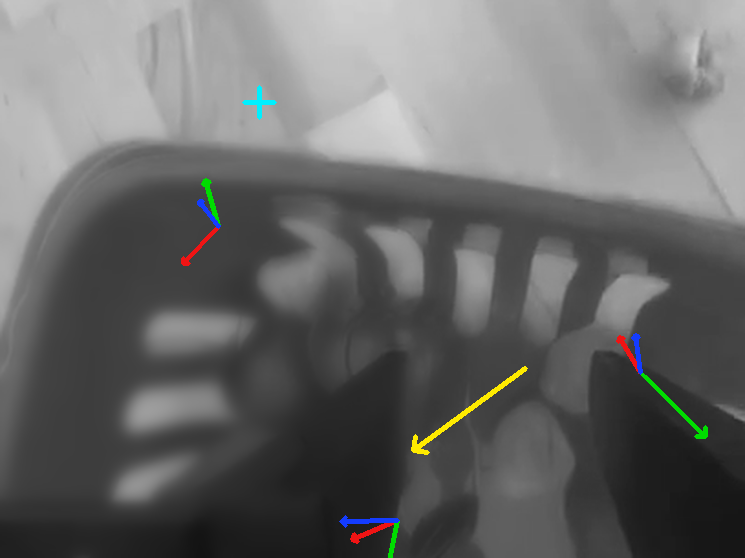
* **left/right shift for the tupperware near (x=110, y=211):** 10cm to the left.
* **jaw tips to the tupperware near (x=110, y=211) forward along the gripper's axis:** 5cm.
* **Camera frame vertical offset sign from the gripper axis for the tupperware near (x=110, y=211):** Up.
